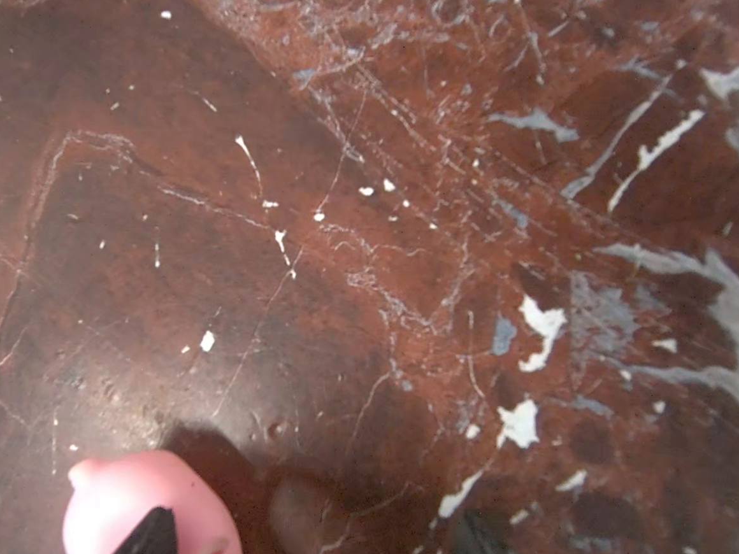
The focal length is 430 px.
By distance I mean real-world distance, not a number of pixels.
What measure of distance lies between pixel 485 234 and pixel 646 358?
0.046 meters

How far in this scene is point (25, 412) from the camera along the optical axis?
11.4 centimetres

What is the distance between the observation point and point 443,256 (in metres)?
0.118

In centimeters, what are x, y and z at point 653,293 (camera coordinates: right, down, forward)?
(6.7, 0.4, 11.5)

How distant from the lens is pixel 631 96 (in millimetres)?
122

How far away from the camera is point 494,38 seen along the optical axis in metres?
0.125

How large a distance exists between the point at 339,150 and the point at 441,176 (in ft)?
0.094

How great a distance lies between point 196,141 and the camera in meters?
0.124

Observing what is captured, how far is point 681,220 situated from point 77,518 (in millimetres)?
158

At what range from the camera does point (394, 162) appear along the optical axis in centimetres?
12.1

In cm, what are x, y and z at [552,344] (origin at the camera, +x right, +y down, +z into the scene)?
(4.4, 1.6, 11.4)

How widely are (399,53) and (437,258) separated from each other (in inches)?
2.23

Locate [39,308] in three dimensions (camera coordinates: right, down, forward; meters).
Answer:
(-0.101, 0.009, 0.118)

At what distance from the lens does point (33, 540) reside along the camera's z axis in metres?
0.109

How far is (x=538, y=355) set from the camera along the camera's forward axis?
0.374ft

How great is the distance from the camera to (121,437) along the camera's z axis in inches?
4.43

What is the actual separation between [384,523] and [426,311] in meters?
0.051

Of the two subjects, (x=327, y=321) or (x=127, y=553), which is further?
(x=327, y=321)

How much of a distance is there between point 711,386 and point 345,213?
95 millimetres

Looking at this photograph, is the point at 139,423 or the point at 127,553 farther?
the point at 139,423
